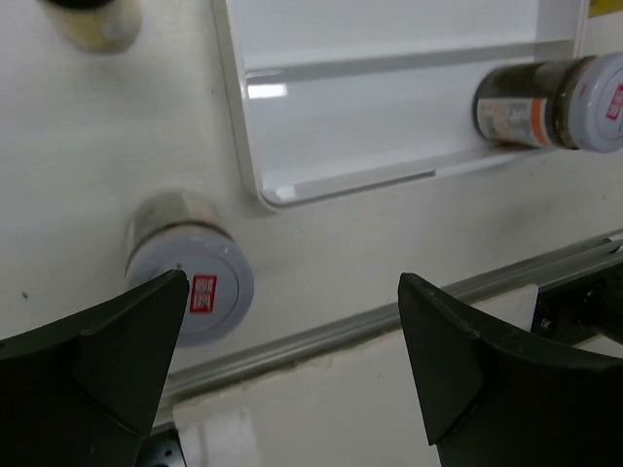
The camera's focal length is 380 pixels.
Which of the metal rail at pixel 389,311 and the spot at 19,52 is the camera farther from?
Looks like the metal rail at pixel 389,311.
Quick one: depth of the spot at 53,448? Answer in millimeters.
Looks like 75 mm.
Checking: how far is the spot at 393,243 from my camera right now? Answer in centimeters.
It's about 33.9 cm away.
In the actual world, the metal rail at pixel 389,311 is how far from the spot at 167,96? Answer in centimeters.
Looks like 26.4 cm.
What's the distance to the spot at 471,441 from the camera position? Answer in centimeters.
The depth is 8.5 cm.
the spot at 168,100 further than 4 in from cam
Yes.
